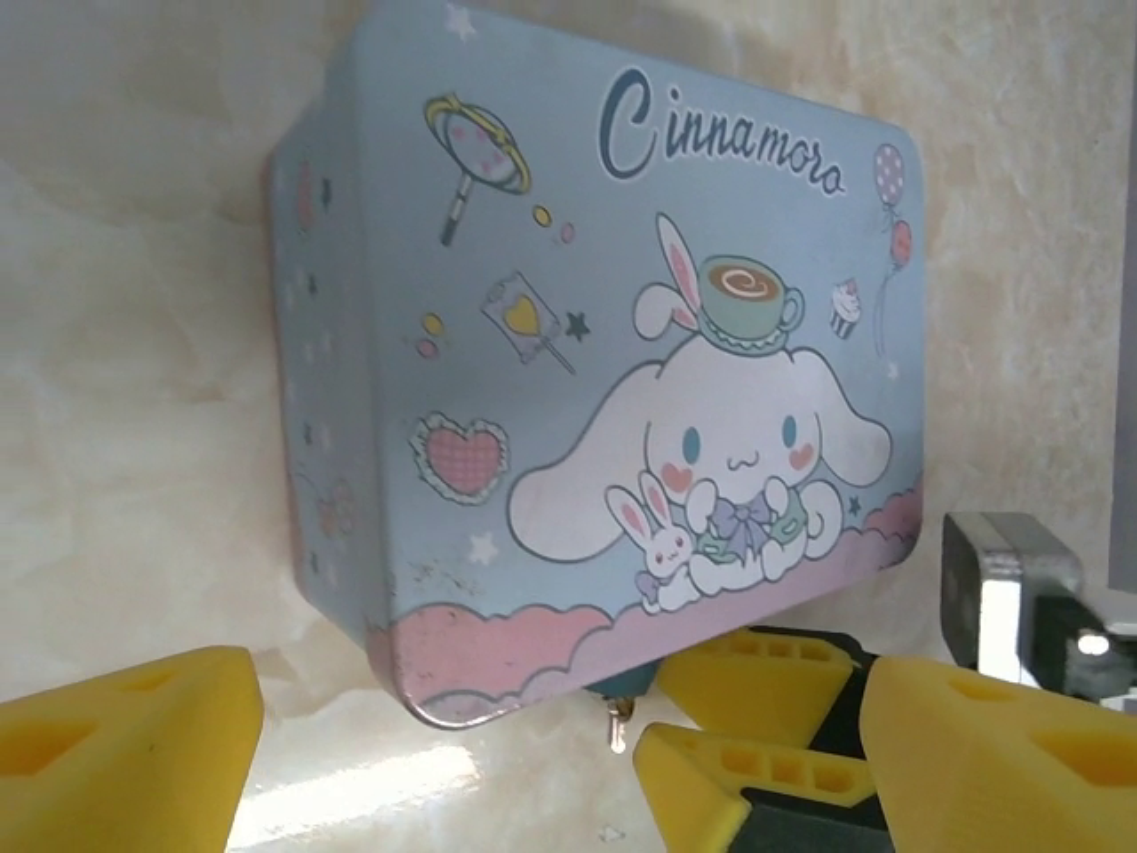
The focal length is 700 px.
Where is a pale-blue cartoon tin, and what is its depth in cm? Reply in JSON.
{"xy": [604, 356], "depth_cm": 14.1}
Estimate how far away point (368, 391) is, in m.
0.12
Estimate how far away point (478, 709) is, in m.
0.13
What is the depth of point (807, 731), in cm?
23.1
